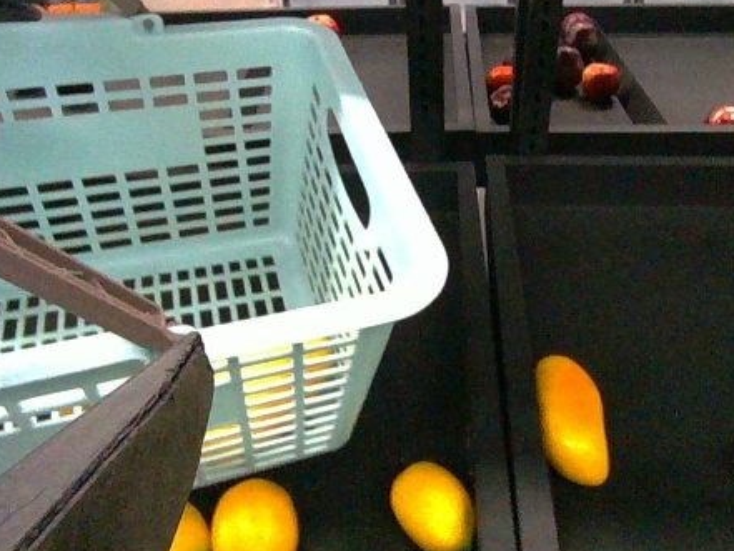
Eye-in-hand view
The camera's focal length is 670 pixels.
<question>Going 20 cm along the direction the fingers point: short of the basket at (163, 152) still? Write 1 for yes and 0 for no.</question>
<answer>1</answer>
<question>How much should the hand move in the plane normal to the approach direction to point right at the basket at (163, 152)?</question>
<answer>left 19.7 cm and down 14.3 cm</answer>
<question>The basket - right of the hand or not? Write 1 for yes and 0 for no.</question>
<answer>0</answer>
